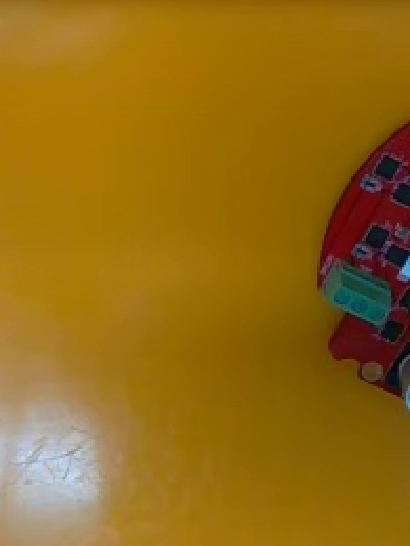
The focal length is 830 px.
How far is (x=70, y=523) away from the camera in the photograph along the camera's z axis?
26.7 centimetres

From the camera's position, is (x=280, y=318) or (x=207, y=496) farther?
(x=207, y=496)

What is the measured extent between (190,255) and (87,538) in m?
0.106

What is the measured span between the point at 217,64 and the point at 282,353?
87 mm

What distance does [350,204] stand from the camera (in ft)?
0.741

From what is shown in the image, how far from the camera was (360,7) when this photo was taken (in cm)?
20.6

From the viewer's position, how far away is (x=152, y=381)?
0.810 ft

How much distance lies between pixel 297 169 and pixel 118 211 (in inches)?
1.93

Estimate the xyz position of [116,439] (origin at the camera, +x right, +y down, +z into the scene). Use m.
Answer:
(-0.027, 0.051, 0.255)

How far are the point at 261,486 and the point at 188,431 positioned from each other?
32mm

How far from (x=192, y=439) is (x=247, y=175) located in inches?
3.39

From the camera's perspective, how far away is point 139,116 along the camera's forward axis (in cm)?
21.3

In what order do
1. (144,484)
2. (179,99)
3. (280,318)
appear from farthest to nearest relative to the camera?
(144,484) → (280,318) → (179,99)

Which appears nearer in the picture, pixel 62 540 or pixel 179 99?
pixel 179 99

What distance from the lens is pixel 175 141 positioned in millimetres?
217

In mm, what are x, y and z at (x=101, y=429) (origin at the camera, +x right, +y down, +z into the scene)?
(-32, 48, 253)

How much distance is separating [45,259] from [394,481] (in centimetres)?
13.2

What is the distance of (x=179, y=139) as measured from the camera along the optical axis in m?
0.217

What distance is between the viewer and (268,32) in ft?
0.679

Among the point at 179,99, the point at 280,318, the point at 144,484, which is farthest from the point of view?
the point at 144,484

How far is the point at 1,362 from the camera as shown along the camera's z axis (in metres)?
0.241

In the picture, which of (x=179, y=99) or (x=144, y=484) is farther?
(x=144, y=484)

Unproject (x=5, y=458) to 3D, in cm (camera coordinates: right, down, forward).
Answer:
(-6.2, 5.8, 25.5)
